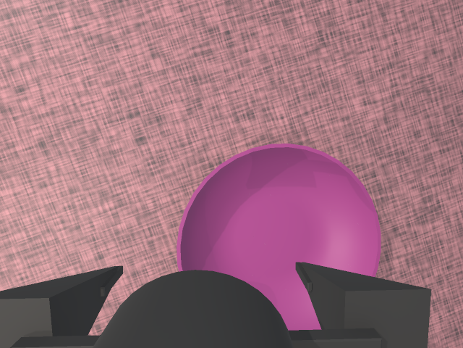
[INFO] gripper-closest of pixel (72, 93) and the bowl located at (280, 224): bowl
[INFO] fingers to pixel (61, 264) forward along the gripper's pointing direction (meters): 0.093
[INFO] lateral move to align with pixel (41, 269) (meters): left: 0.154
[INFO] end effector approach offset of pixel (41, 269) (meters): 0.092
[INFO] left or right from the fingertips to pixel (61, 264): left
